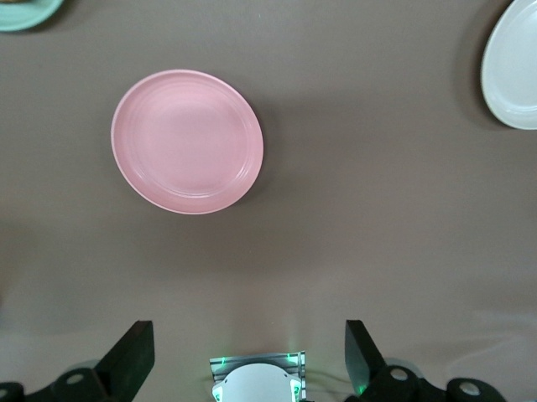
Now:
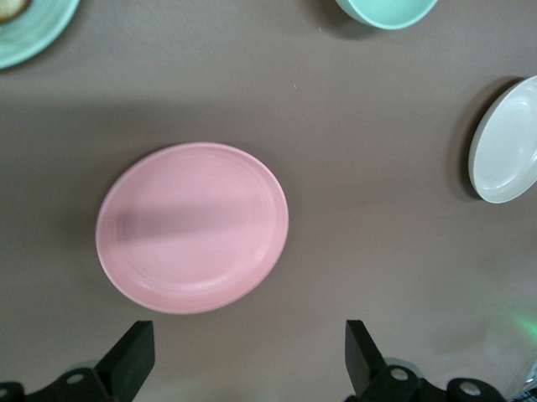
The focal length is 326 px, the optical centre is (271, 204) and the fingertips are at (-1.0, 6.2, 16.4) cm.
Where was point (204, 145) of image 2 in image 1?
[178, 71]
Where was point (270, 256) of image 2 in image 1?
[252, 173]
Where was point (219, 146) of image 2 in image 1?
[191, 72]
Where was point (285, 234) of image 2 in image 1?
[262, 154]
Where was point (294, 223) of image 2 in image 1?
[277, 146]
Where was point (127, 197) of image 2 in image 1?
[132, 109]
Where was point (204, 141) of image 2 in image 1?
[179, 68]
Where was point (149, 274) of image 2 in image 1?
[152, 174]
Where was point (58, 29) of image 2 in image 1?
out of view
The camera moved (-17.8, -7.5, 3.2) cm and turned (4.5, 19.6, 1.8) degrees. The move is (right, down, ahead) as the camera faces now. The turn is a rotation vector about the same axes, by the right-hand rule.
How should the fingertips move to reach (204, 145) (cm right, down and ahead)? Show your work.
In image 1: (178, 71)
Lens distortion: small
Corrected for the turn = (178, 71) rotated by (-4.5, -19.6, -1.8) degrees = (39, 85)
Parallax in x = 39 − 204 = -165 px
Pixels from centre = 39 − 271 = -232 px
Depth = (focal length × move right − pixels from centre × move ahead) ÷ parallax = (326 × (-17.8) − (-232) × 3.2) ÷ (-165) = (-5802.8 − (-742.4)) ÷ (-165) = -5060.4 ÷ (-165) = 30.7 cm
Right of the camera = (x − centre x) × depth ÷ focal length = (204 − 271) × 30.7 ÷ 326 = -6.3 cm
Down from the camera = (y − centre y) × depth ÷ focal length = (145 − 204) × 30.7 ÷ 326 = -5.6 cm
From the fingertips = (right, down, depth) − fingertips = (-6.3, -5.6, 30.7) − (-1.0, 6.2, 16.4) = (-5.3, -11.8, 14.3) cm
Would the fingertips close on that exact spot? no
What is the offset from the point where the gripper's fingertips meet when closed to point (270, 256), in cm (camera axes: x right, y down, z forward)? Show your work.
In image 1: (252, 173)
Lens distortion: small
Corrected for the turn = (252, 173) rotated by (-4.5, -19.6, -1.8) degrees = (133, 200)
Parallax in x = 133 − 270 = -137 px
Pixels from centre = 133 − 271 = -138 px
Depth = (focal length × move right − pixels from centre × move ahead) ÷ parallax = (326 × (-17.8) − (-138) × 3.2) ÷ (-137) = (-5802.8 − (-441.6)) ÷ (-137) = -5361.2 ÷ (-137) = 39.1 cm
Right of the camera = (x − centre x) × depth ÷ focal length = (270 − 271) × 39.1 ÷ 326 = -0.1 cm
Down from the camera = (y − centre y) × depth ÷ focal length = (256 − 204) × 39.1 ÷ 326 = 6.2 cm
From the fingertips = (right, down, depth) − fingertips = (-0.1, 6.2, 39.1) − (-1.0, 6.2, 16.4) = (0.9, 0.0, 22.7) cm
Would the fingertips close on that exact spot? no
